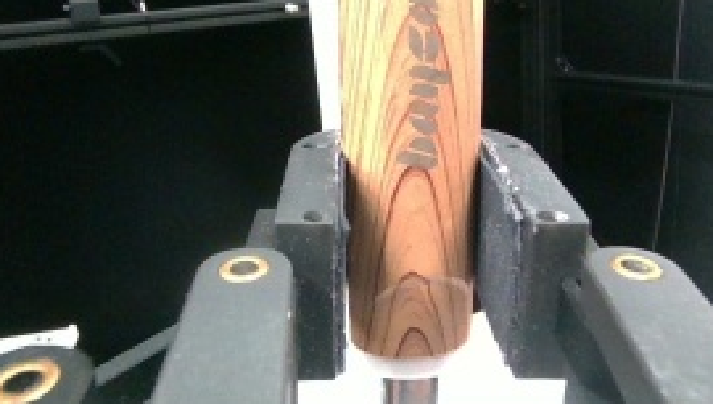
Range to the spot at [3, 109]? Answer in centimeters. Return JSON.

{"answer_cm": 102.0}

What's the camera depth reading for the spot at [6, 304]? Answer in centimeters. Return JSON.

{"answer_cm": 110.3}

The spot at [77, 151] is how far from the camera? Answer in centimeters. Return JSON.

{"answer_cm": 109.5}

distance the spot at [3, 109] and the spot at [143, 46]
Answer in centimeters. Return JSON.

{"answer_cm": 26.5}

